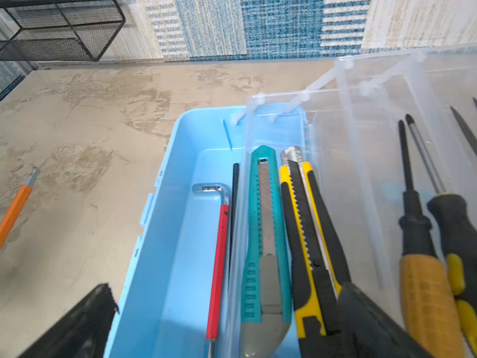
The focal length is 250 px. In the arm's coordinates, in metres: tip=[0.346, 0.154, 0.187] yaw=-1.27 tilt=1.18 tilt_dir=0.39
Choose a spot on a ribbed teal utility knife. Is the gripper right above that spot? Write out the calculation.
Ribbed teal utility knife: at (267, 313)
Spot straight below the gripper: (251, 334)
Gap right in the image ≈ 0.012 m
Gap up in the image ≈ 0.011 m
Image right, in the arm's axes = (cos(yaw), sin(yaw)) = (cos(-1.27), sin(-1.27)) = (0.296, -0.955)
Image up, in the arm's axes = (-sin(yaw), cos(yaw)) = (0.955, 0.296)
Move = gap right × image right + gap up × image up = 0.012 × (0.296, -0.955) + 0.011 × (0.955, 0.296) = (0.014, -0.008) m
Goal = tip + move = (0.346, 0.154) + (0.014, -0.008) = (0.360, 0.146) m
Distance to move = √(0.014² + (-0.008)²) = 0.016 m
Lined up (within 0.02 m)? 0.016 < 0.02, so yes
